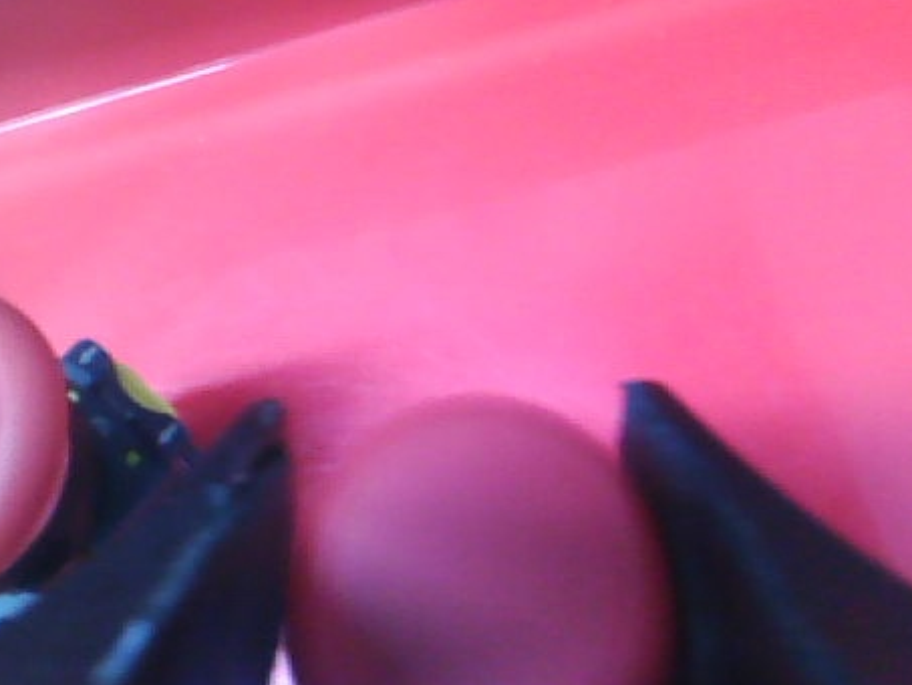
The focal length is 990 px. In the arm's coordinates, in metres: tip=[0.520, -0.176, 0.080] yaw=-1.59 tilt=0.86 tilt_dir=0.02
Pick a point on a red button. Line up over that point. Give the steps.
Red button: at (482, 563)
Spot straight below the gripper: (470, 468)
Gap right in the picture: about 0.002 m
Gap up in the picture: about -0.014 m
Picture right, in the arm's axes = (cos(yaw), sin(yaw)) = (cos(-1.59), sin(-1.59)) = (-0.019, -1.000)
Picture up, in the arm's axes = (-sin(yaw), cos(yaw)) = (1.000, -0.019)
Move = gap right * picture right + gap up * picture up = 0.002 * (-0.019, -1.000) + (-0.014) * (1.000, -0.019) = (-0.014, -0.002) m
Goal = tip + move = (0.520, -0.176) + (-0.014, -0.002) = (0.506, -0.178) m
Distance to move = sqrt((-0.014)^2 + (-0.002)^2) = 0.014 m
Lined up already (within 0.02 m)? 0.014 < 0.02, so yes
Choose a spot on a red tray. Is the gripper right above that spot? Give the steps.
Red tray: at (613, 140)
Spot straight below the gripper: (470, 468)
Gap right in the picture: about 0.029 m
Gap up in the picture: about 0.082 m
Picture right, in the arm's axes = (cos(yaw), sin(yaw)) = (cos(-1.59), sin(-1.59)) = (-0.019, -1.000)
Picture up, in the arm's axes = (-sin(yaw), cos(yaw)) = (1.000, -0.019)
Move = gap right * picture right + gap up * picture up = 0.029 * (-0.019, -1.000) + 0.082 * (1.000, -0.019) = (0.081, -0.031) m
Goal = tip + move = (0.520, -0.176) + (0.081, -0.031) = (0.601, -0.207) m
Distance to move = sqrt(0.081^2 + (-0.031)^2) = 0.087 m
Lined up (within 0.02 m)? 0.087 >= 0.02, so no
